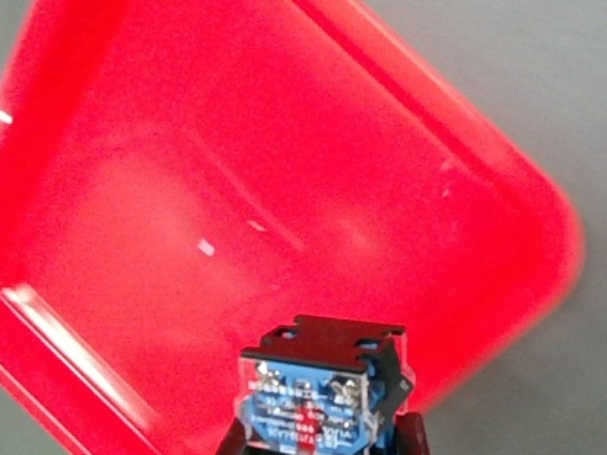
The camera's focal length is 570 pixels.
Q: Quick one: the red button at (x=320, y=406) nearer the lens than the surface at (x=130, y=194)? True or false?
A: True.
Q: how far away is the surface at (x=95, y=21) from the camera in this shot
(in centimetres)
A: 30.4
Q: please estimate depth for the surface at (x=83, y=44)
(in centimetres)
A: 31.1
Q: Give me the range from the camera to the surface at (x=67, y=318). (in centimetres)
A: 38.9
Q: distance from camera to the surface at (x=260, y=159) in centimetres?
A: 29.3
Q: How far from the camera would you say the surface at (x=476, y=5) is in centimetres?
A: 23.1
